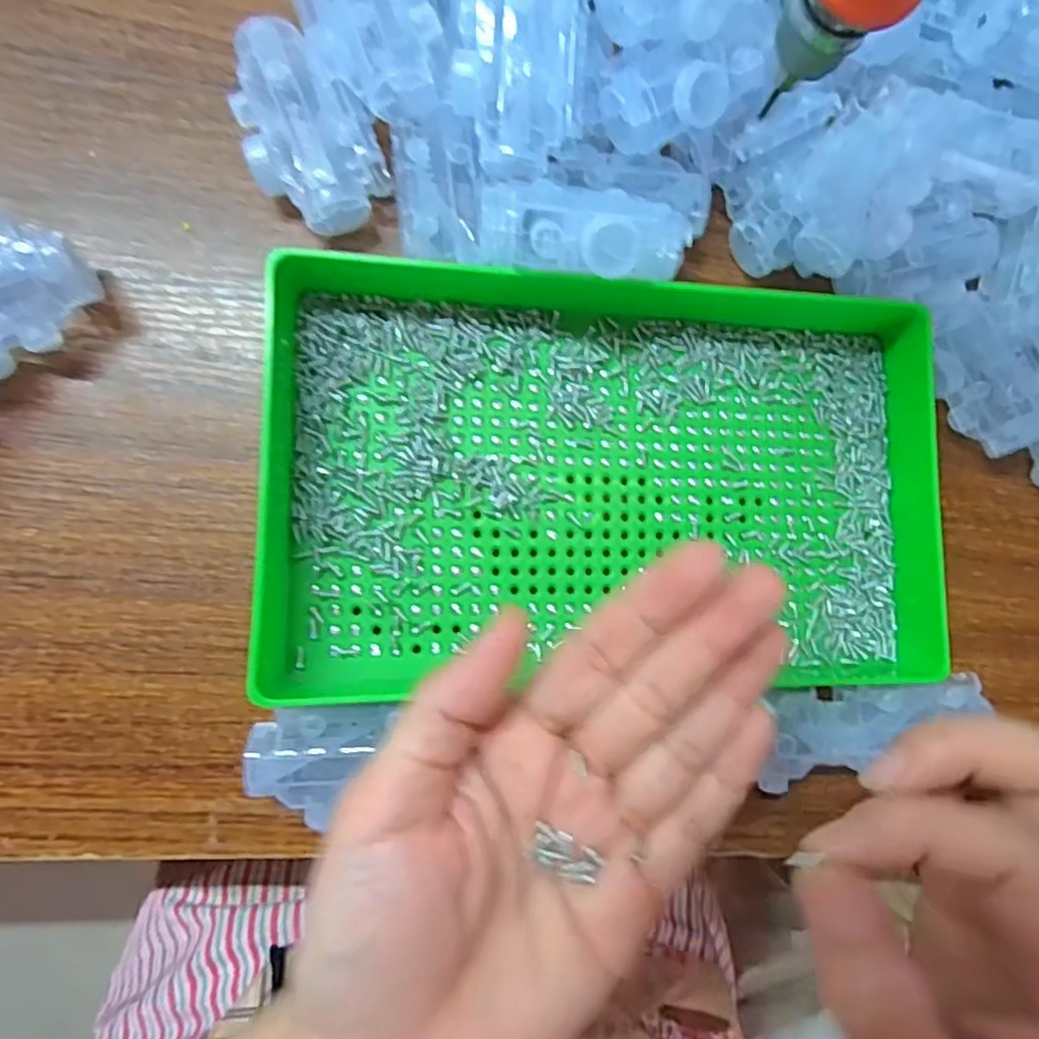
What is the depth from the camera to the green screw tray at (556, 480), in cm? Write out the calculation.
Edges: (257, 484), (940, 484)
Actual size across the view ≈ 25.3 cm
Size in the image = 940 - 257 = 683 px
Focal length ≈ 670 px
Depth = focal length * actual size / size in the image = 670 * 25.3 / 683 = 24.8 cm
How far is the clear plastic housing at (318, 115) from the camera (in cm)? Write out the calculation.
Edges: (241, 23), (386, 198)
Actual size across the view ≈ 8.5 cm
Size in the image = sqrt((386 - 241)^2 + (198 - 23)^2) = 227 px
Depth = focal length * actual size / size in the image = 670 * 8.5 / 227 = 25.1 cm
